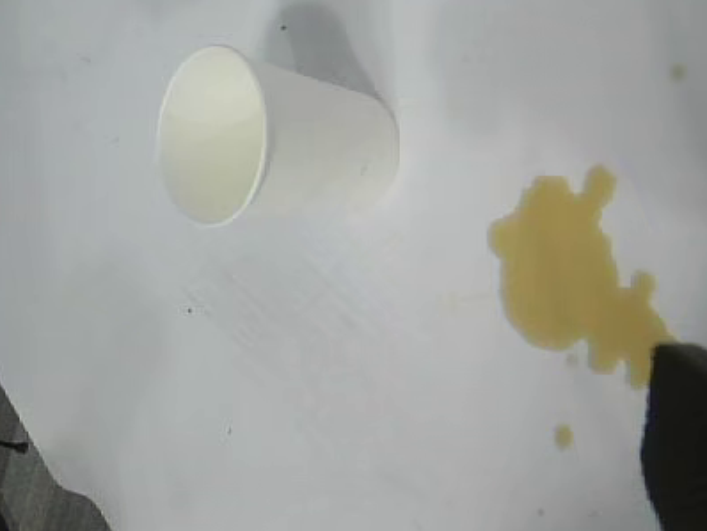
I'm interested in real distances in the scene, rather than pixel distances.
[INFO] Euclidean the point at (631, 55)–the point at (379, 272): 0.132 metres
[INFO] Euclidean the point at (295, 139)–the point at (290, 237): 0.106 metres
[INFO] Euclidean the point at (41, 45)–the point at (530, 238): 0.423 metres
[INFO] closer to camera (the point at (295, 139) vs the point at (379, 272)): the point at (295, 139)
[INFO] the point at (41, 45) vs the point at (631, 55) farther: the point at (41, 45)
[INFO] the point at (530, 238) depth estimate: 0.327 metres
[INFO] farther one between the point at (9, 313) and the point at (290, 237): the point at (9, 313)
